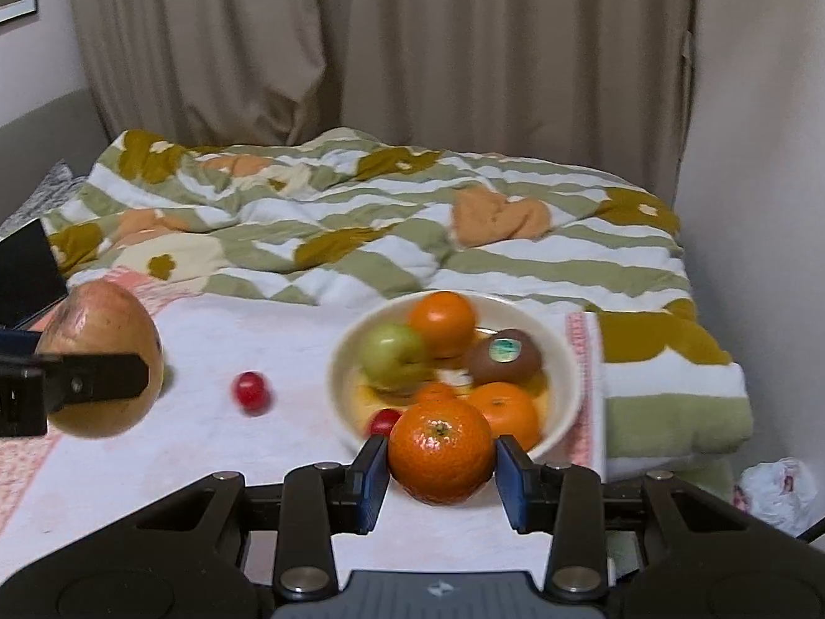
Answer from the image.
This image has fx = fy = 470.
Would moving the red cherry tomato at [251, 391] a bit to the left, as the camera sees it, bring it sideways closer to the green apple? Answer: No
Where would you grab the white plastic bag at [772, 492], its right or left side, to pull it out toward the nearest side edge of the image? Answer: Right
Suppose the frame were flipped horizontally; would the green apple then be rightward of the red cherry tomato at [251, 391]? Answer: No
If the robot turns its camera a little to the left, does the white plastic bag at [772, 492] move toward the middle of the view? Answer: No
